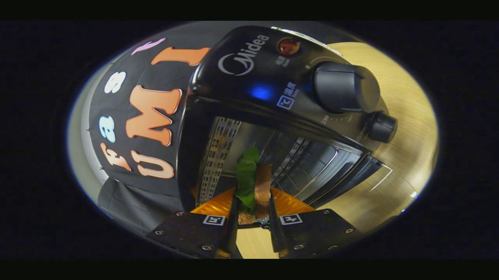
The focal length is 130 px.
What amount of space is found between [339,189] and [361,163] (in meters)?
0.044

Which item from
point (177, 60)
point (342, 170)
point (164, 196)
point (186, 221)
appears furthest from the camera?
point (164, 196)

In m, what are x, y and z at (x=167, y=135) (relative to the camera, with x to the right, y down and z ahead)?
(-0.391, -0.050, 0.487)

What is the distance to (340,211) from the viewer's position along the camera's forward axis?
0.119m

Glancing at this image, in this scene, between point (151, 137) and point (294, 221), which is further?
point (151, 137)

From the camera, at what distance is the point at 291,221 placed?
0.208 ft

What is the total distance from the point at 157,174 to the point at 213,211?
763 mm

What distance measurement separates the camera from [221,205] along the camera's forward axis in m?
0.098

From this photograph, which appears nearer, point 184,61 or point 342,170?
point 342,170

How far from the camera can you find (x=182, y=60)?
12.71 inches

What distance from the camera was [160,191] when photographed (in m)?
0.687

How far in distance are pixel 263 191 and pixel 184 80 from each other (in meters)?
0.506

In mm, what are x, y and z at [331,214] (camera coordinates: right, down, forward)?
(55, 55, 62)

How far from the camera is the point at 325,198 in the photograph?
0.434ft

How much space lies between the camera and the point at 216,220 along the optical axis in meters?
0.068

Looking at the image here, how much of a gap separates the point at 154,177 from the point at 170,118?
48.5cm

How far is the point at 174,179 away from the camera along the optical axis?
657 mm
